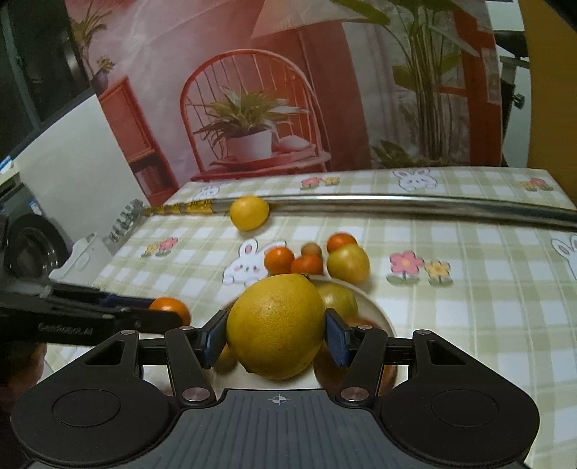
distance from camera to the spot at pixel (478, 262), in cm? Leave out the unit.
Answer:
25.5
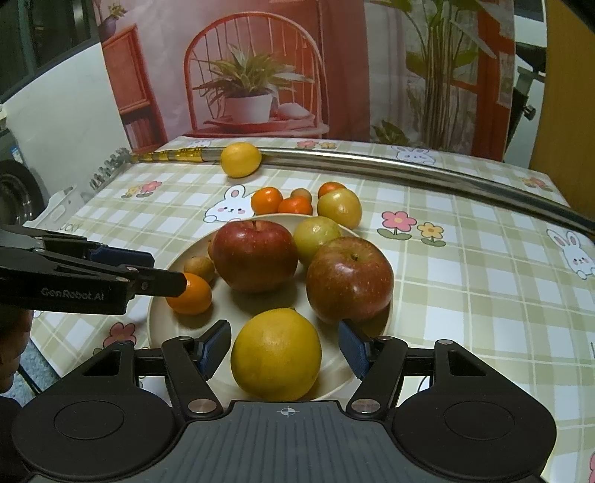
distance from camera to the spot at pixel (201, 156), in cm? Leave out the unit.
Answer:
47.7
